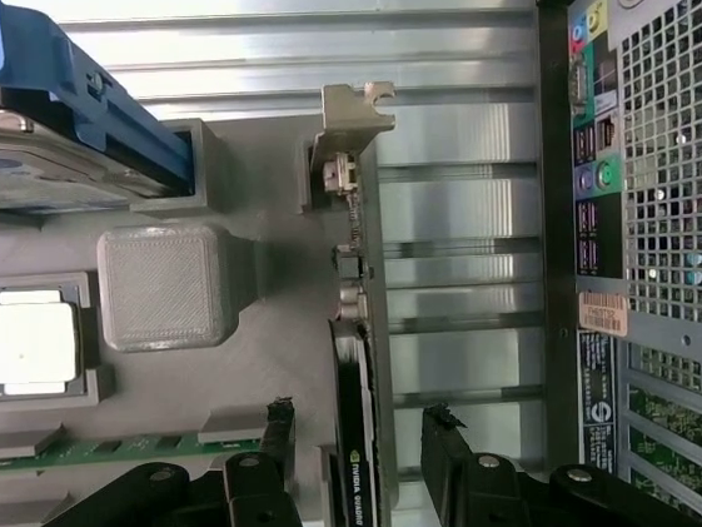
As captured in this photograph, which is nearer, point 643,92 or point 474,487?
point 474,487

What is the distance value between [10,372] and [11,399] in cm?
1.5

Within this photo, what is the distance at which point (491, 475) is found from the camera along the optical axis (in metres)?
0.10

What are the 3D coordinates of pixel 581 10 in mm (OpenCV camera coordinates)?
(107, -118, 232)

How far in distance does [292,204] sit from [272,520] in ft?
0.61

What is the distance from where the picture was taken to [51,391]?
0.751ft

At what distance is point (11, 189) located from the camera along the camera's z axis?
0.17 metres

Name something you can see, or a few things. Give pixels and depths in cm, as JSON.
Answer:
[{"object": "narrow silvery metal bracket", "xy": [358, 113], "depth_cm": 13.0}, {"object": "raised grey square block", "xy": [164, 289], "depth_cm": 10.7}]

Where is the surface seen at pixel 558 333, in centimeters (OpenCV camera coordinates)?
(10.4, 3.5, 24.8)

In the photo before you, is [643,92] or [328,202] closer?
[643,92]

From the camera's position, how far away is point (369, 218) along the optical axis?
0.825ft

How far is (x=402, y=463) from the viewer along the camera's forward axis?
26.4 centimetres

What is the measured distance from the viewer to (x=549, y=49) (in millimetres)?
242

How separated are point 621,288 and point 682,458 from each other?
0.354 feet

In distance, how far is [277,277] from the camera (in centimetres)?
25.1

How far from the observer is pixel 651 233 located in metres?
0.19

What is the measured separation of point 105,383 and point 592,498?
222 mm

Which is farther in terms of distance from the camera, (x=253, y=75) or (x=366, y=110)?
(x=253, y=75)
